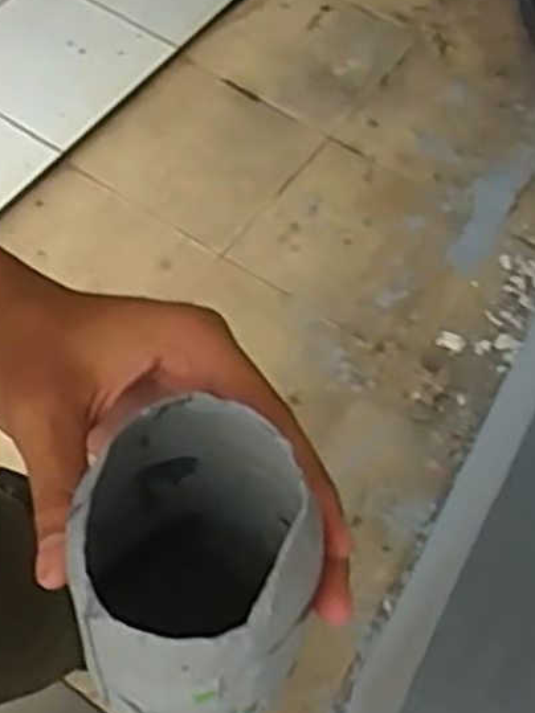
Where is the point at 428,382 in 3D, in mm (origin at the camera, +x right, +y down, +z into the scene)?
(275, 46, 1678)

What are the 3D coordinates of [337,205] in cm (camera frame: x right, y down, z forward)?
(13.0, -28.5, 183.6)

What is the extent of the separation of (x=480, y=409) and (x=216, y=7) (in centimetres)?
95.5

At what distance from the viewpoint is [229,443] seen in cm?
30.9

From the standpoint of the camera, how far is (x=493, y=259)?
1.827 meters

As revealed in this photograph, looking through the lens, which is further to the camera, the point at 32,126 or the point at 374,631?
the point at 32,126

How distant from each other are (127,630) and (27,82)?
5.968ft

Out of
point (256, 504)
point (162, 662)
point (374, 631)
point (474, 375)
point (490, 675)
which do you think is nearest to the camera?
point (162, 662)

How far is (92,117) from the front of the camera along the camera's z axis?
1.891 meters

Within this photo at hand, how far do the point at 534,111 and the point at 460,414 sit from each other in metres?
0.705

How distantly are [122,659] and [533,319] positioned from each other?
5.141 ft

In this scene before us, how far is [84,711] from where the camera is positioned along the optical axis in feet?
4.402

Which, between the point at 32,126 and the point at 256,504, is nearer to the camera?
the point at 256,504

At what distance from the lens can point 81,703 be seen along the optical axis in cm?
134.4

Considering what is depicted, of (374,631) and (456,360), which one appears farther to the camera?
(456,360)

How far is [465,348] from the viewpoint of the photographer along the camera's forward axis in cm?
170.5

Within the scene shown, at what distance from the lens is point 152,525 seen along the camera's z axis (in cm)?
34.0

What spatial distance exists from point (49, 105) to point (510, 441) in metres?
1.074

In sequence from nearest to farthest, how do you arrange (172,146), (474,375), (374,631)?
(374,631) < (474,375) < (172,146)

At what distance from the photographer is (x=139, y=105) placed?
188.7 cm

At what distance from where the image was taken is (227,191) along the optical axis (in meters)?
1.846

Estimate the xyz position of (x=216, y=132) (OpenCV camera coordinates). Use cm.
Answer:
(-10.0, -43.7, 188.2)

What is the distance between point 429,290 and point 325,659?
69.8cm
